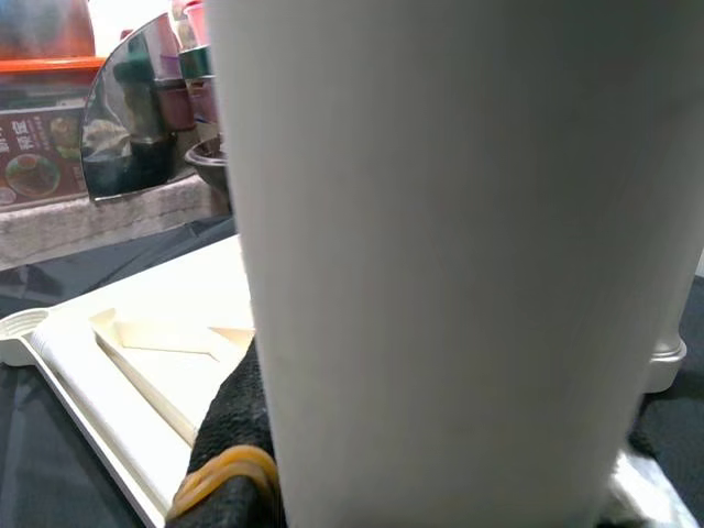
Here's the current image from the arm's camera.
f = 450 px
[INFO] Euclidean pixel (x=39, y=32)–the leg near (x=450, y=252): 115 centimeters.
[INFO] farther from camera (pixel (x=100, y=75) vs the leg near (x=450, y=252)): Pixel (x=100, y=75).
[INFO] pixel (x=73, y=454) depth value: 33 centimeters.
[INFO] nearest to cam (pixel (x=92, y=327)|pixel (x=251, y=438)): Pixel (x=251, y=438).
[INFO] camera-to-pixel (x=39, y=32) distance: 89 centimeters.
